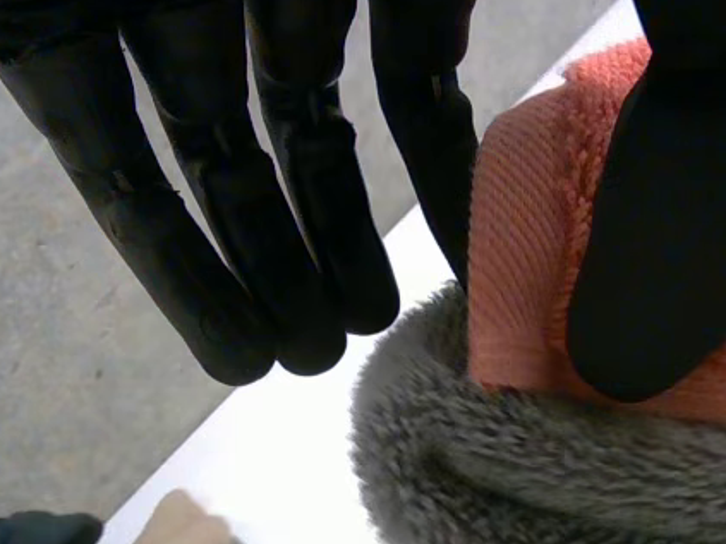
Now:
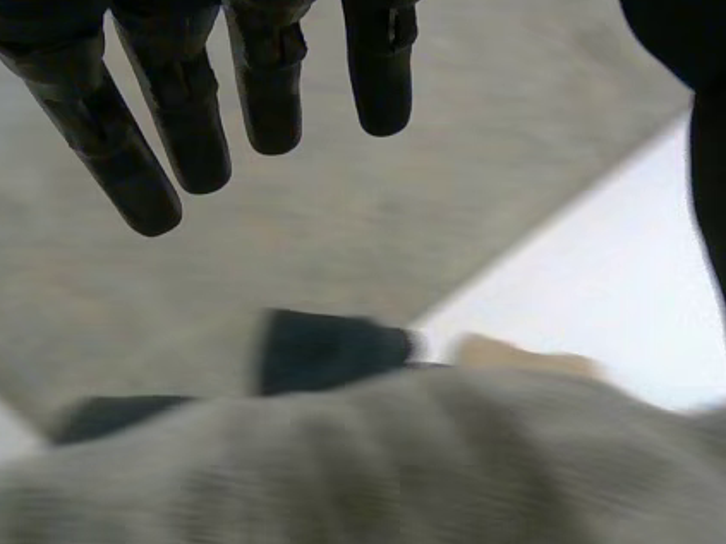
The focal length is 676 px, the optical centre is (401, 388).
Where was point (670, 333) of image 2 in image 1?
[311, 475]
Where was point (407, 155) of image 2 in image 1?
[105, 321]
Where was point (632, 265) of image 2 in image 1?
[305, 401]
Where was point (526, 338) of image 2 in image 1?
[219, 488]
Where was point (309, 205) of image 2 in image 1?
[9, 385]
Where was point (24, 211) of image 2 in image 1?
out of view
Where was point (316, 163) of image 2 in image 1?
[8, 346]
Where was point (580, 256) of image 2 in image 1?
[275, 393]
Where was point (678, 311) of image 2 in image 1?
[321, 451]
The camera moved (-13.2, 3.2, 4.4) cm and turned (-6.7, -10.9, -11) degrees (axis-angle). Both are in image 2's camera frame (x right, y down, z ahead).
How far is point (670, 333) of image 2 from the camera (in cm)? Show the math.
Match in image 1: (311, 475)
Lens distortion: small
With the camera's turn undone = (311, 475) rotated by (6.7, 10.9, 11) degrees = (433, 389)
Disparity in x = 433 - 670 = -237 px
Pixels from centre = 433 - 401 = 32 px
Depth = (focal length * move right - pixels from centre * move ahead) / disparity = (676 * (-13.2) - 32 * 4.4) / (-237) = (-8923.2 - 140.8) / (-237) = -9064 / (-237) = 38.2 cm
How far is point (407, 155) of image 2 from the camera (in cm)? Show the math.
Match in image 1: (105, 321)
Lens distortion: small
With the camera's turn undone = (105, 321) rotated by (6.7, 10.9, 11) degrees = (267, 205)
Disparity in x = 267 - 407 = -140 px
Pixels from centre = 267 - 401 = -134 px
Depth = (focal length * move right - pixels from centre * move ahead) / disparity = (676 * (-13.2) - (-134) * 4.4) / (-140) = (-8923.2 - (-589.6)) / (-140) = -8333.6 / (-140) = 59.5 cm
